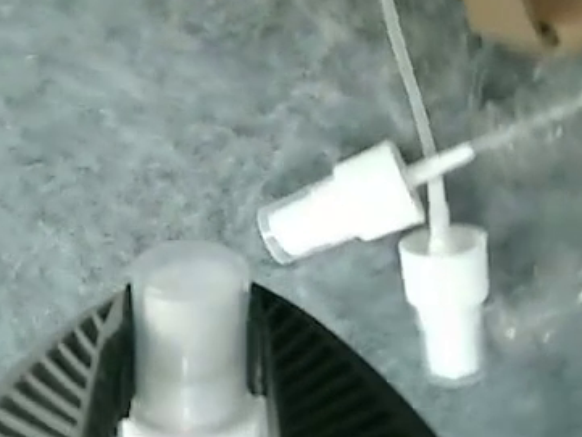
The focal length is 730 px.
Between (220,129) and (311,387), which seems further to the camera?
(220,129)

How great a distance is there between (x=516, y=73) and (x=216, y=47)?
0.084 m

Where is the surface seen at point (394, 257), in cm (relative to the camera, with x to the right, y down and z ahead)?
(3.2, 1.2, 22.7)

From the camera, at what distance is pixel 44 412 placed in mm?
99

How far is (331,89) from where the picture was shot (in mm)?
219

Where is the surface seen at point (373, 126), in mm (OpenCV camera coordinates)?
(25, -27, 222)

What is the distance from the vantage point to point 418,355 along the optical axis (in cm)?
23.5

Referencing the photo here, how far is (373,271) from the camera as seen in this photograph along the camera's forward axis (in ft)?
0.743

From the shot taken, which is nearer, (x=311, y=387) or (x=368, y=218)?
(x=311, y=387)

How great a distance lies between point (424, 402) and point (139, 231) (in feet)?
0.352

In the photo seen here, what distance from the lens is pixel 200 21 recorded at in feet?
0.699

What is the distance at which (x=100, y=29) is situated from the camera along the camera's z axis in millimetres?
213

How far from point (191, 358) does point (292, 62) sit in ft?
0.387

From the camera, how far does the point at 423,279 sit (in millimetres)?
210

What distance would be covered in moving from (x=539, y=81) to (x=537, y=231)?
4.2cm

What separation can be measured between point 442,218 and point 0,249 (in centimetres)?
14.1

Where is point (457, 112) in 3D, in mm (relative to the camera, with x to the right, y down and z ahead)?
(47, -30, 213)

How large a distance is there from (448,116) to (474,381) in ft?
0.275

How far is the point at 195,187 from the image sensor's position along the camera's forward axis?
0.229 metres

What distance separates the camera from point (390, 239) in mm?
225
